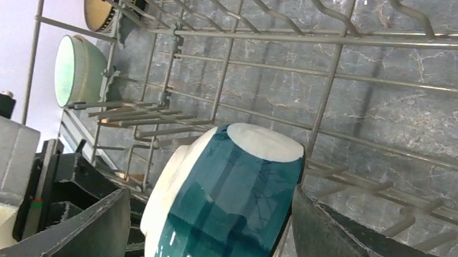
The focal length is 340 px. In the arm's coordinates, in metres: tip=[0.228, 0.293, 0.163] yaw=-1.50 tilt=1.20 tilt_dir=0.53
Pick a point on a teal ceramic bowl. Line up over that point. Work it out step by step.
Teal ceramic bowl: pixel (215, 218)
Where the gripper would land: (208, 195)
Error right in the picture ≈ 0.008 m
Error up in the picture ≈ -0.009 m
Picture right, in the arm's axes = (cos(yaw), sin(yaw)) = (cos(-1.50), sin(-1.50)) = (0.071, -0.997)
Picture up, in the arm's axes = (-sin(yaw), cos(yaw)) = (0.997, 0.071)
Move = error right · picture right + error up · picture up = 0.008 · (0.071, -0.997) + (-0.009) · (0.997, 0.071) = (-0.008, -0.009) m
Target = tip + move = (0.228, 0.293) + (-0.008, -0.009) = (0.220, 0.284) m
Distance to move = √((-0.008)² + (-0.009)²) = 0.012 m
Lined up before the move (within 0.02 m)? 0.012 < 0.02, so yes
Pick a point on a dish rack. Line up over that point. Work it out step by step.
Dish rack: pixel (321, 54)
Where the gripper would land: (208, 195)
Error right in the picture ≈ -0.030 m (measured in the arm's xy plane; from this camera angle, the point appears right of the landing spot)
Error up in the picture ≈ 0.116 m
Picture right, in the arm's axes = (cos(yaw), sin(yaw)) = (cos(-1.50), sin(-1.50)) = (0.071, -0.997)
Picture up, in the arm's axes = (-sin(yaw), cos(yaw)) = (0.997, 0.071)
Move = error right · picture right + error up · picture up = -0.030 · (0.071, -0.997) + 0.116 · (0.997, 0.071) = (0.114, 0.038) m
Target = tip + move = (0.228, 0.293) + (0.114, 0.038) = (0.342, 0.331) m
Distance to move = √(0.114² + 0.038²) = 0.120 m
Lined up before the move (within 0.02 m)? 0.120 ≥ 0.02, so no
